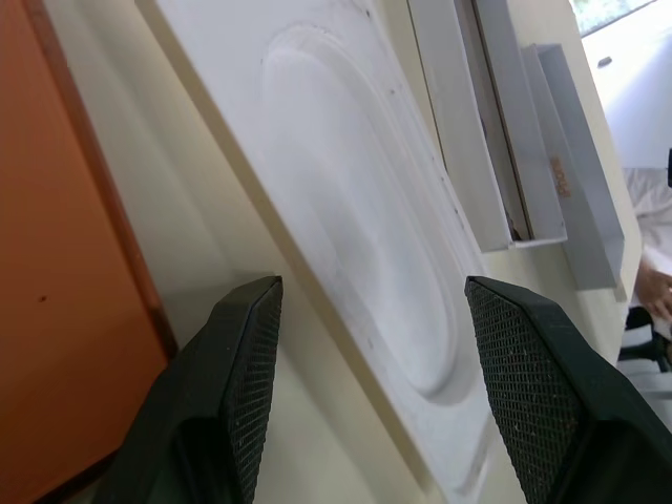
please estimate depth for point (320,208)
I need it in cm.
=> 12.4 centimetres
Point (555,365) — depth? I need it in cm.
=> 6.5 centimetres
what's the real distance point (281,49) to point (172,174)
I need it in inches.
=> 2.4 inches
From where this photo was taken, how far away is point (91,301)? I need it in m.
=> 0.070 metres
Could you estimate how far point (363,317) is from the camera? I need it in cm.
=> 12.5 centimetres
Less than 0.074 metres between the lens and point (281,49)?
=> no
